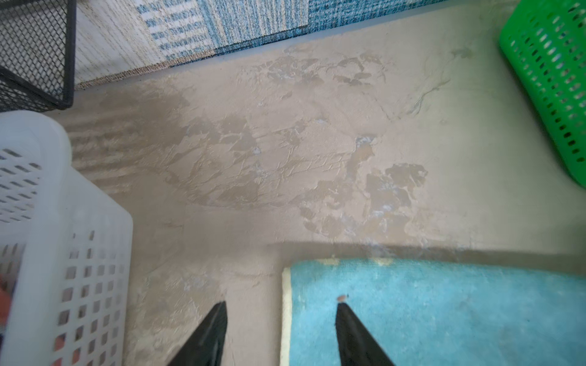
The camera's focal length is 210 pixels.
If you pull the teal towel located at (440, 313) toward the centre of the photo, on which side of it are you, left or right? Left.
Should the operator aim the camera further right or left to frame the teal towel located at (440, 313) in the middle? Right.
